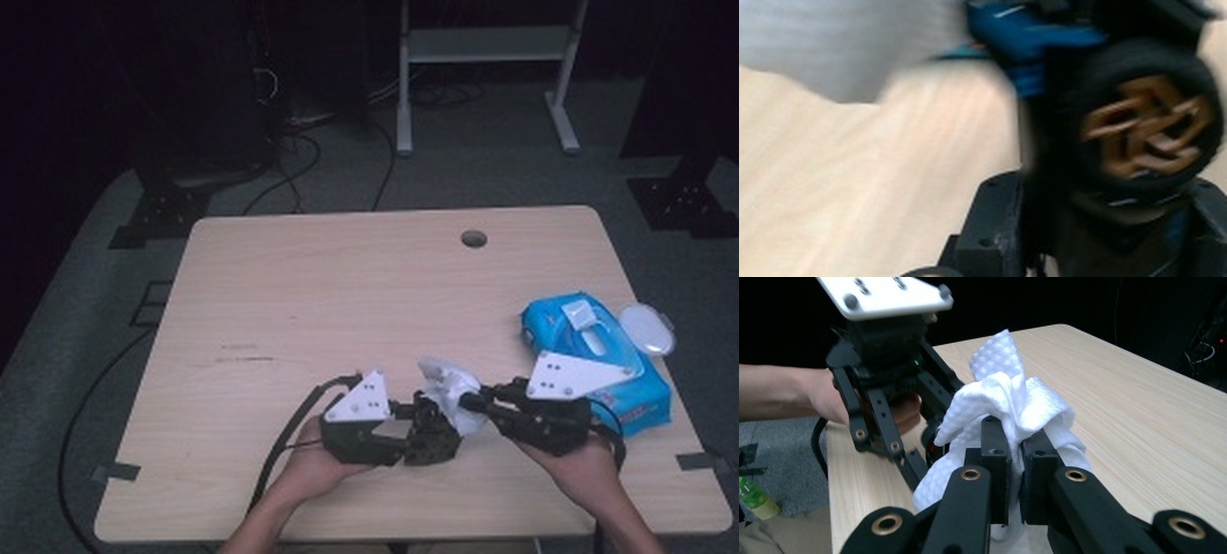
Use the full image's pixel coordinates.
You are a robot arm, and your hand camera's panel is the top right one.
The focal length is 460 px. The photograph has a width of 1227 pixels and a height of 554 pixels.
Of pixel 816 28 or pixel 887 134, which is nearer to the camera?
pixel 816 28

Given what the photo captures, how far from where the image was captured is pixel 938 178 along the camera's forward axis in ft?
0.780

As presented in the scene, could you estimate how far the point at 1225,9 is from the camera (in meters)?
0.354

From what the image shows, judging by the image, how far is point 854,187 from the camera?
0.785 ft

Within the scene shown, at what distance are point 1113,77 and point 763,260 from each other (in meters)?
0.195

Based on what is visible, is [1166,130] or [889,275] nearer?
[1166,130]

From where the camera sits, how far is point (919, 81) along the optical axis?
1.010 ft

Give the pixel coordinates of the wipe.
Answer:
(832, 9)

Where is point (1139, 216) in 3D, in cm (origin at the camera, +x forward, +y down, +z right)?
(7.2, 1.3, 2.6)

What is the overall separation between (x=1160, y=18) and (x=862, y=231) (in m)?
0.182

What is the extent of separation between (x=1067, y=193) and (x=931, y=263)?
0.451 feet

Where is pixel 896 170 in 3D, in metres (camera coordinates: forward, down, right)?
(0.245, 0.017, -0.043)

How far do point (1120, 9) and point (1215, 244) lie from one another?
0.134 ft

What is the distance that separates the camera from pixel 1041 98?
7.1cm

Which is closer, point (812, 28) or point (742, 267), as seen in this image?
point (812, 28)

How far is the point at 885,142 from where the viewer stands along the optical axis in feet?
0.862

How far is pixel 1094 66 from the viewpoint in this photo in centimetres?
6.3

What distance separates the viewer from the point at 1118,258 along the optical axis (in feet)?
0.251
